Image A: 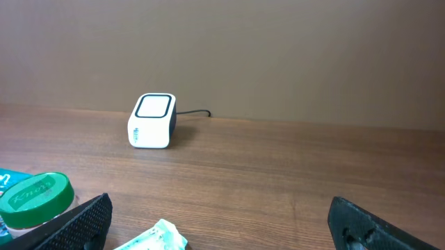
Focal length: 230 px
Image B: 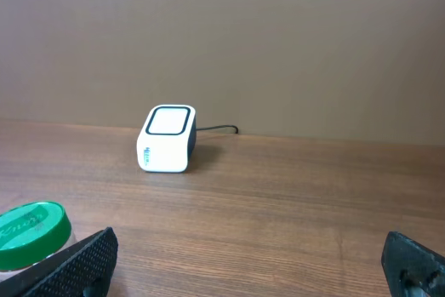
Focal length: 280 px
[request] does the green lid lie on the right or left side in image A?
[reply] Left
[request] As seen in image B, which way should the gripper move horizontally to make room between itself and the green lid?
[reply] Right
